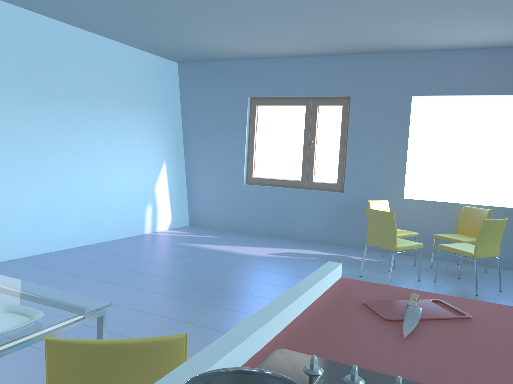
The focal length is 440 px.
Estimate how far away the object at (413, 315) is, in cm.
121.7
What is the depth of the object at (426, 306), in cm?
126.9
